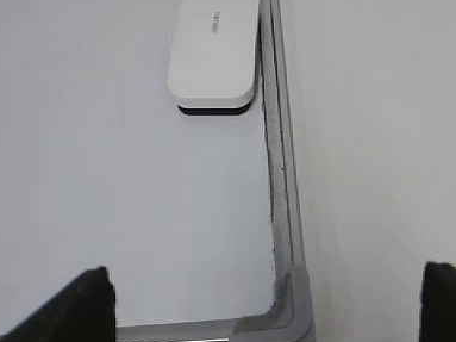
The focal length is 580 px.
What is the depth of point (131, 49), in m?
0.477
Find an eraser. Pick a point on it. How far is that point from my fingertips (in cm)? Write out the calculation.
Where the fingertips would meet: at (264, 304), depth ≈ 12.1 cm
Eraser: at (217, 48), depth ≈ 45.8 cm
Ahead = object depth − fingertip depth = 45.8 − 12.1 = 33.7 cm
Right of the fingertips ≈ -4.1 cm
Down from the fingertips ≈ -13.0 cm
Total distance = √(ahead² + right² + down²) = √(33.7² + (-4.1)² + (-13.0)²) = 36.4 cm
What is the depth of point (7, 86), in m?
0.460
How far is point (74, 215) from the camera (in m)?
0.386
